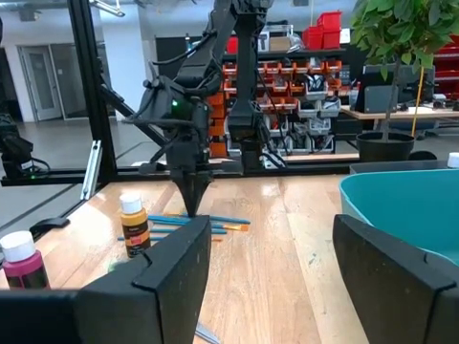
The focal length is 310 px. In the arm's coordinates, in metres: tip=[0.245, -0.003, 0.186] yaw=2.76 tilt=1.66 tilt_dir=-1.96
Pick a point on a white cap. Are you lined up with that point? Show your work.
White cap: pixel (17, 245)
Where the gripper would land, going straight down: below the image
Gap right in the image: about -0.201 m
Gap up in the image: about 0.133 m
Image right, in the arm's axes = (cos(yaw), sin(yaw)) = (cos(2.76), sin(2.76)) = (-0.928, 0.372)
Image up, in the arm's axes = (-sin(yaw), cos(yaw)) = (-0.372, -0.928)
Move = gap right * image right + gap up * image up = -0.201 * (-0.928, 0.372) + 0.133 * (-0.372, -0.928) = (0.137, -0.198) m
Target = tip + move = (0.245, -0.003) + (0.137, -0.198) = (0.382, -0.201) m
Distance to move = sqrt(0.137^2 + (-0.198)^2) = 0.241 m
Lined up (within 0.02 m)? 0.241 >= 0.02, so no
